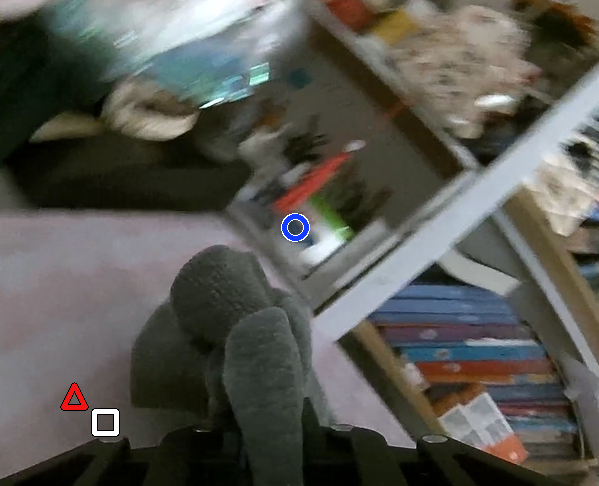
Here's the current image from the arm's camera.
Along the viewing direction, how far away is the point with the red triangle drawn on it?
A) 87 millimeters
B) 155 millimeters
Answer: B
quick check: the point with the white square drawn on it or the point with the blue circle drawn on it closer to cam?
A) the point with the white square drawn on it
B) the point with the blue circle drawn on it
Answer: A
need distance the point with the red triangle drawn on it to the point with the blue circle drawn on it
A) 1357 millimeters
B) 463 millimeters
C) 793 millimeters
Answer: B
